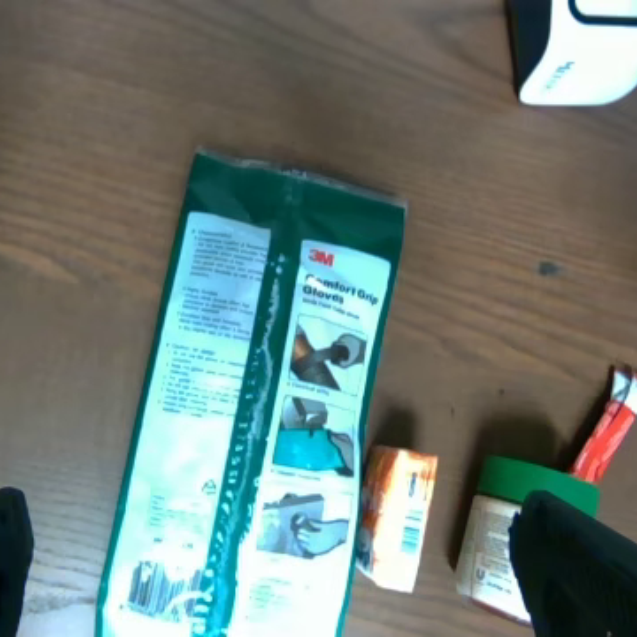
The small orange box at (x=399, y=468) — depth?
A. 0.486 m
B. 0.142 m
C. 0.323 m
D. 0.214 m
C
Give the lateral move that would center the gripper on the green glove package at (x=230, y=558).
Left: 0.020 m
left/right distance from the fingertips to the small orange box
A. left: 0.074 m
B. right: 0.074 m
B
